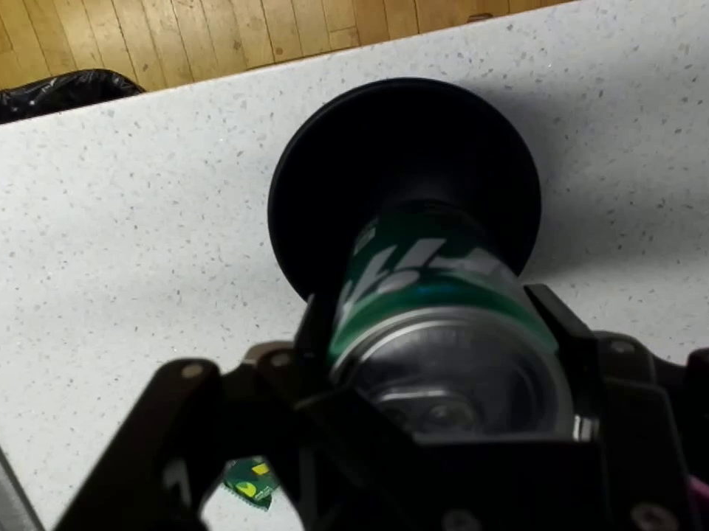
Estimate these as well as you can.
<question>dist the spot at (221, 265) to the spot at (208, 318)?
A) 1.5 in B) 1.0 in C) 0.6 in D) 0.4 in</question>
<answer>A</answer>
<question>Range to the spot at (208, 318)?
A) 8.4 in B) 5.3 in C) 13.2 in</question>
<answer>C</answer>
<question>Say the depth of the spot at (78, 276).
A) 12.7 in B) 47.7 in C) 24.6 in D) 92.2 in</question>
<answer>A</answer>
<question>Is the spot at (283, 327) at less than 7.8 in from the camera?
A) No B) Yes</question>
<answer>A</answer>
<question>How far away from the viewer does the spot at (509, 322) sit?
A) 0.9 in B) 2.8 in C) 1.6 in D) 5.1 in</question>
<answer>D</answer>
